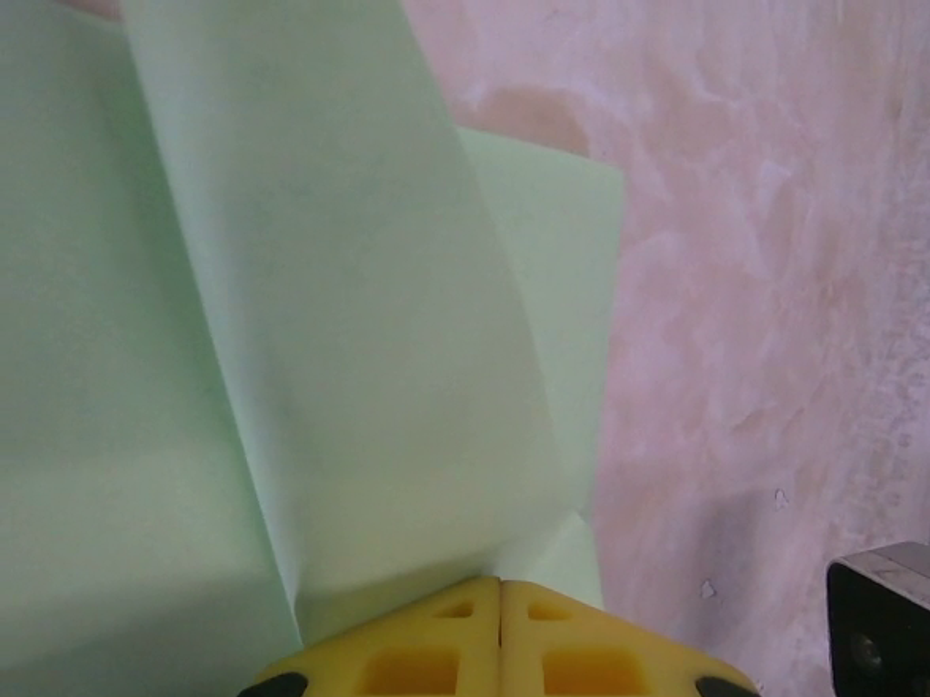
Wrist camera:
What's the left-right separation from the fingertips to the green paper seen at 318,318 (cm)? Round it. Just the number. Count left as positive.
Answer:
+2
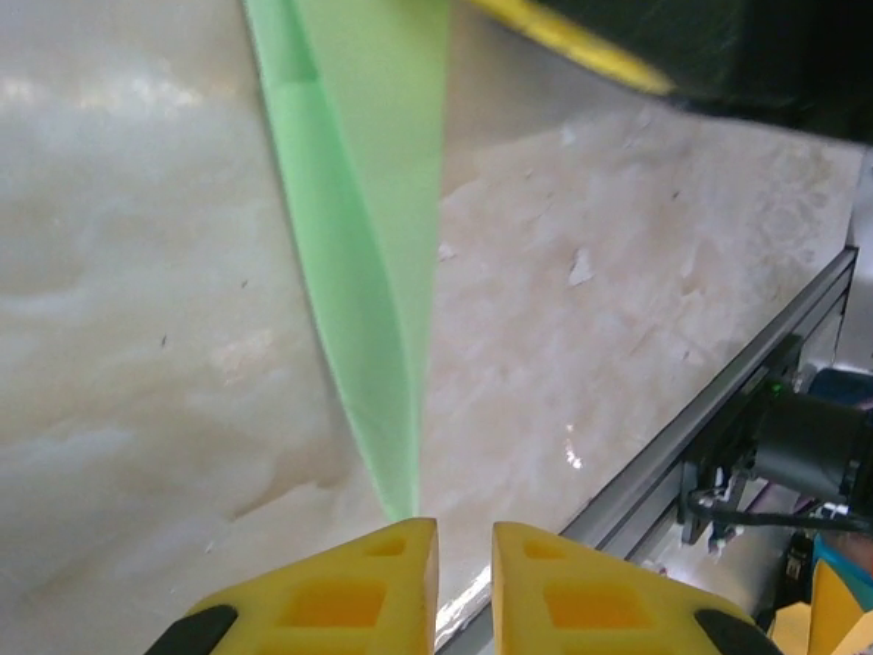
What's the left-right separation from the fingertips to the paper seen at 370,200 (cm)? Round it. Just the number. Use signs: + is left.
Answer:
+2
